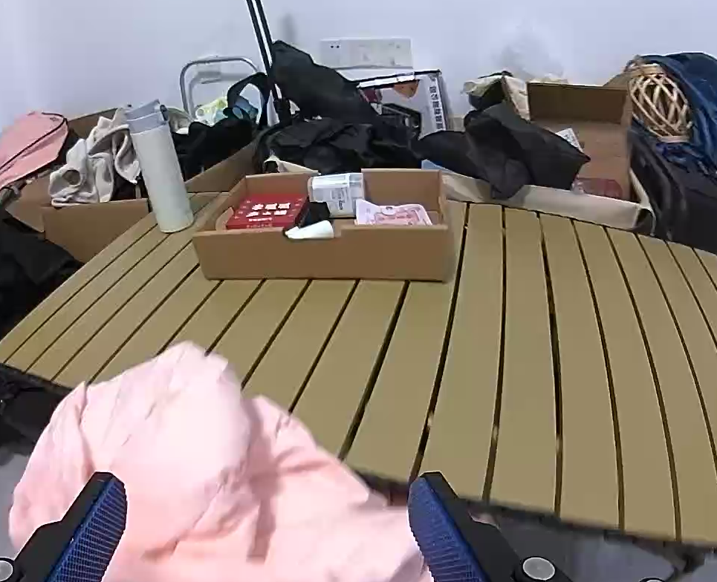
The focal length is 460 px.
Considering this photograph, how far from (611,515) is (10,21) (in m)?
2.27

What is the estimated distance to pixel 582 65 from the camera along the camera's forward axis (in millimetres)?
986

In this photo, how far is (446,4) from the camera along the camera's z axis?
1.02 meters

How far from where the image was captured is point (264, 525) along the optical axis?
0.26m

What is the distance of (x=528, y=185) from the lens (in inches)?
28.92

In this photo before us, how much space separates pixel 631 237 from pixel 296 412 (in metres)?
0.60

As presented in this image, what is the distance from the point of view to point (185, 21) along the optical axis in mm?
1197

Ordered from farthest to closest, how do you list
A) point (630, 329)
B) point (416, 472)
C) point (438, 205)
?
point (438, 205)
point (630, 329)
point (416, 472)

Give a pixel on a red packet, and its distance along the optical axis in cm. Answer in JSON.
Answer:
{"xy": [264, 212], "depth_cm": 66.7}

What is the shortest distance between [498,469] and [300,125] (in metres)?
0.81

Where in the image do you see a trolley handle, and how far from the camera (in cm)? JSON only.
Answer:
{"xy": [250, 7], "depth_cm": 92.1}

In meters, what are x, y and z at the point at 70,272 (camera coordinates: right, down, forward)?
(-0.640, -0.060, 0.885)

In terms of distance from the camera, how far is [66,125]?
129.6 cm

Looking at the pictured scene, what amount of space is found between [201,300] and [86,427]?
25.8cm

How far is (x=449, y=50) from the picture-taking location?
1093mm

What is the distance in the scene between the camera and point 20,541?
0.23 meters

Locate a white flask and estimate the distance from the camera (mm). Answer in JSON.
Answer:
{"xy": [160, 171], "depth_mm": 669}

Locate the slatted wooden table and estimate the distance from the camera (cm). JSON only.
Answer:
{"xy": [572, 358], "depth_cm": 43.0}

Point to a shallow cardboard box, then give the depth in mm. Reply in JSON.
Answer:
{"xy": [327, 256], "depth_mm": 540}

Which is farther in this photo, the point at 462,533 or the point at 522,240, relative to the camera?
the point at 522,240

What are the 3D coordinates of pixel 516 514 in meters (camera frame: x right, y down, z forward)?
(0.127, 0.160, 0.301)

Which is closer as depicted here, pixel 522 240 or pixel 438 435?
pixel 438 435

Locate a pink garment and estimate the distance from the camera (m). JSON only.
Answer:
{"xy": [217, 491], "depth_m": 0.234}
